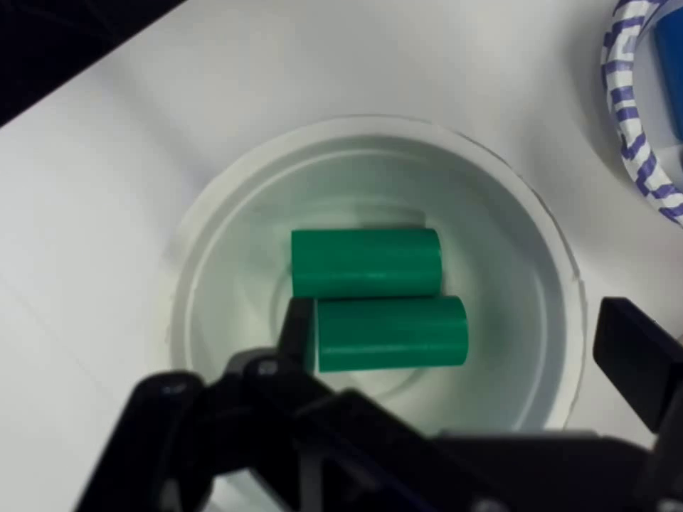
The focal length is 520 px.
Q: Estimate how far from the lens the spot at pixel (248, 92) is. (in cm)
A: 23.7 cm
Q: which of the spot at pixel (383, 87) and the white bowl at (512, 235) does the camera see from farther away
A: the spot at pixel (383, 87)
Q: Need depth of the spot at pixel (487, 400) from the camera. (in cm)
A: 21.8 cm
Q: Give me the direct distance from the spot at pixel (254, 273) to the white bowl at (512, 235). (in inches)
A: 4.2 in
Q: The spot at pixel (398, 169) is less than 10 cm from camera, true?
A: no
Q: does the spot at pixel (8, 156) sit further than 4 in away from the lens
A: yes
